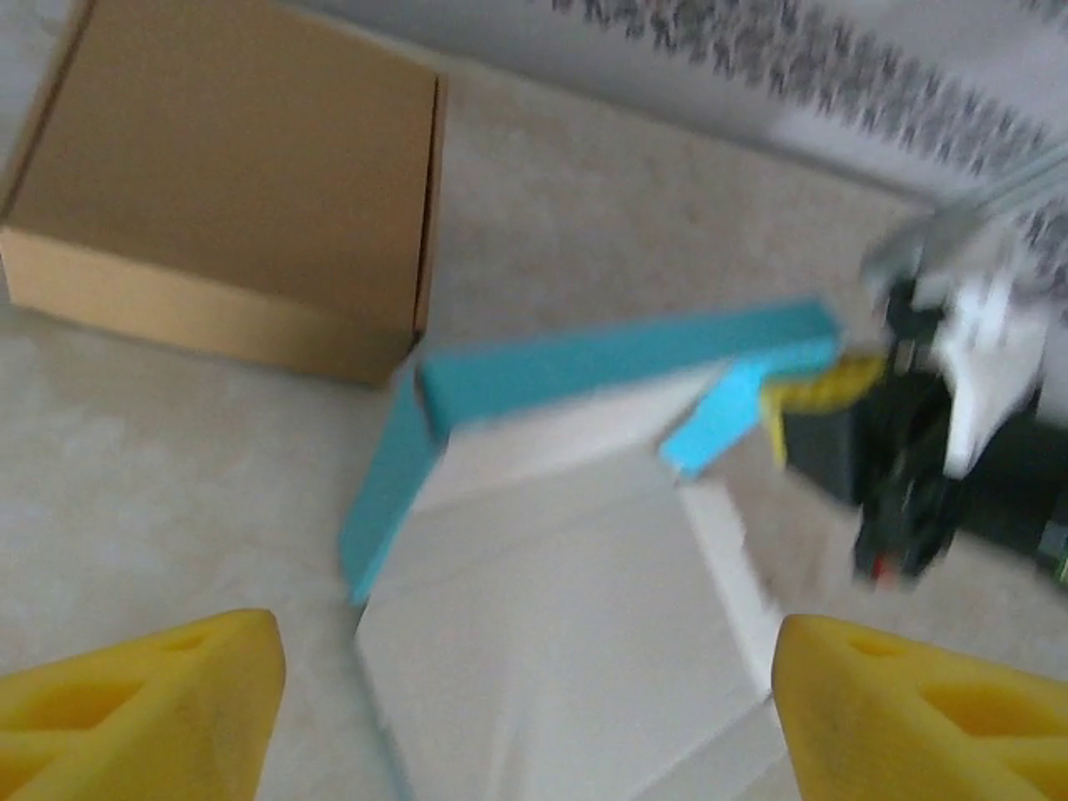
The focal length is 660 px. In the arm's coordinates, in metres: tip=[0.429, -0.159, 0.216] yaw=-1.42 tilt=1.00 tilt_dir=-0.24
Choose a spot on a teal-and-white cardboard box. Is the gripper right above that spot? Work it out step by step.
Teal-and-white cardboard box: pixel (569, 624)
Where the gripper would land: (262, 682)
Offset right in the picture ≈ 0.138 m
Offset up in the picture ≈ 0.029 m
Picture right, in the arm's axes = (cos(yaw), sin(yaw)) = (cos(-1.42), sin(-1.42)) = (0.150, -0.989)
Picture up, in the arm's axes = (-sin(yaw), cos(yaw)) = (0.989, 0.150)
Move = offset right · picture right + offset up · picture up = 0.138 · (0.150, -0.989) + 0.029 · (0.989, 0.150) = (0.049, -0.132) m
Goal = tip + move = (0.429, -0.159) + (0.049, -0.132) = (0.478, -0.291) m
Length of the move = √(0.049² + (-0.132)²) = 0.141 m
Lined up (within 0.02 m)? 0.141 ≥ 0.02, so no
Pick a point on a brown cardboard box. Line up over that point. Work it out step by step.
Brown cardboard box: pixel (221, 187)
Where the gripper would land: (262, 682)
Offset right in the picture ≈ -0.054 m
Offset up in the picture ≈ 0.175 m
Picture right, in the arm's axes = (cos(yaw), sin(yaw)) = (cos(-1.42), sin(-1.42)) = (0.150, -0.989)
Picture up, in the arm's axes = (-sin(yaw), cos(yaw)) = (0.989, 0.150)
Move = offset right · picture right + offset up · picture up = -0.054 · (0.150, -0.989) + 0.175 · (0.989, 0.150) = (0.165, 0.080) m
Goal = tip + move = (0.429, -0.159) + (0.165, 0.080) = (0.594, -0.079) m
Length of the move = √(0.165² + 0.080²) = 0.183 m
Lined up to begin with (within 0.02 m)? 0.183 ≥ 0.02, so no
